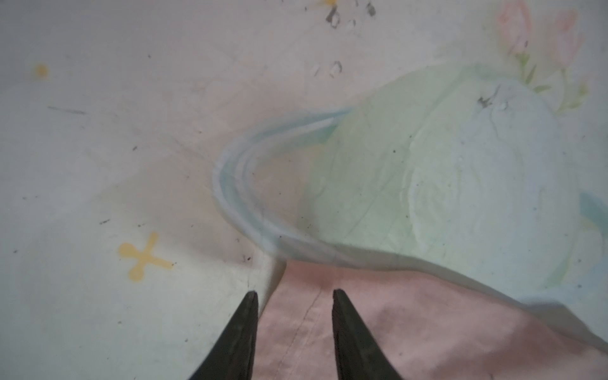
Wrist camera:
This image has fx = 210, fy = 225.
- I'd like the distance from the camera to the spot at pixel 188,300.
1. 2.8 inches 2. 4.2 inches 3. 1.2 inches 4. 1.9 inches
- 2.
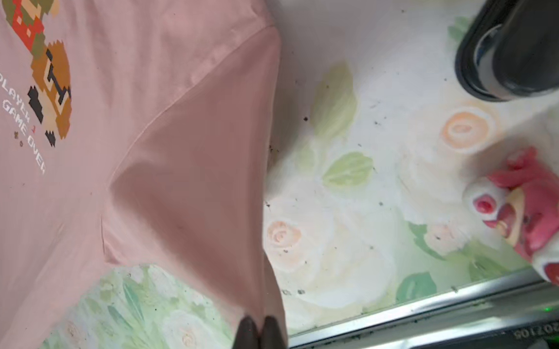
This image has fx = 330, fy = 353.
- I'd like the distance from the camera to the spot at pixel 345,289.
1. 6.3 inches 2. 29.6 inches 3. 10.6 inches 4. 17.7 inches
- 3.
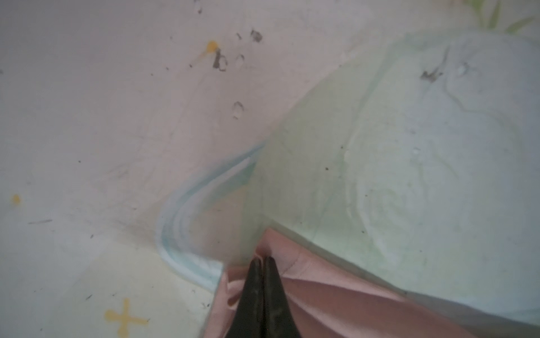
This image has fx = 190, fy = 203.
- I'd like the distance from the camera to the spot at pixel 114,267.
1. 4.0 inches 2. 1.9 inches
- 1.
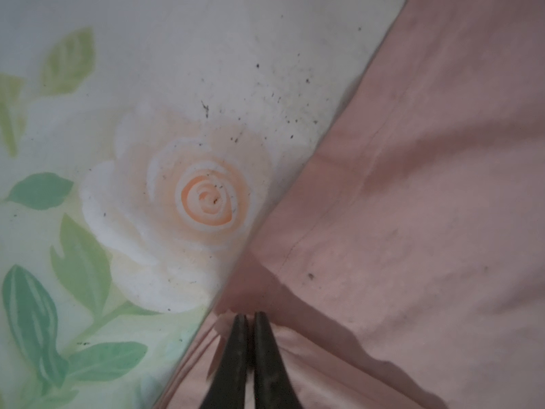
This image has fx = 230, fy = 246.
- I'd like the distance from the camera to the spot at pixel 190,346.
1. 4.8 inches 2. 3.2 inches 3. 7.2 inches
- 1.
